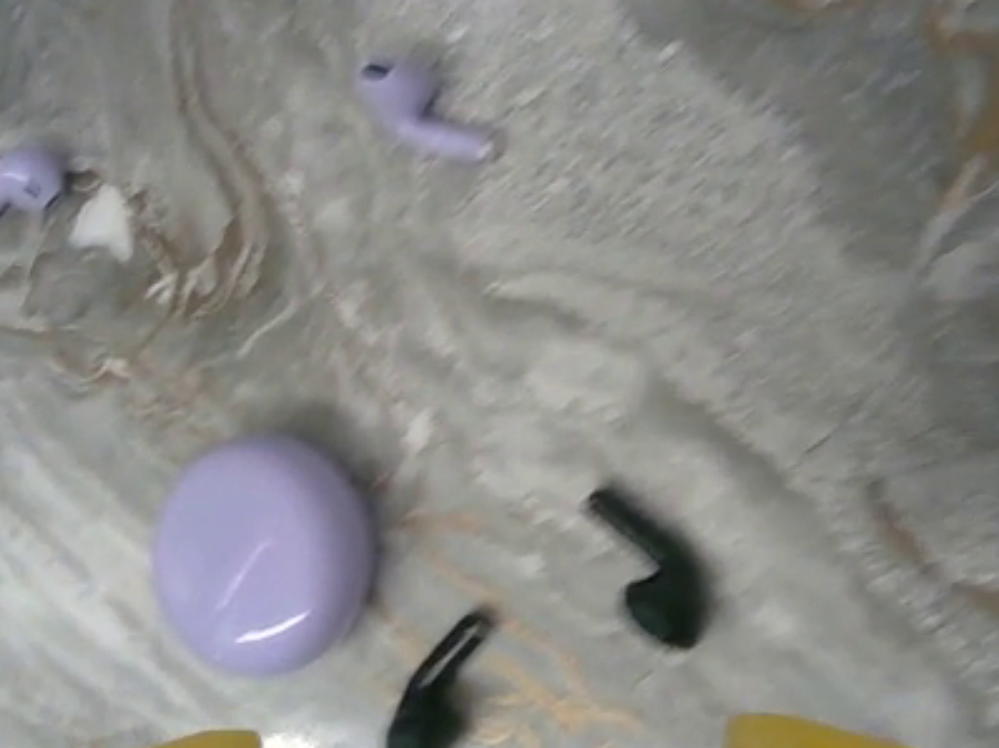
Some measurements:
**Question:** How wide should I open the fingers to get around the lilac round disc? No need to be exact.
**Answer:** Approximately 0.05 m.

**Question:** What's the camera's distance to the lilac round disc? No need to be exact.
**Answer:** Close to 0.19 m.

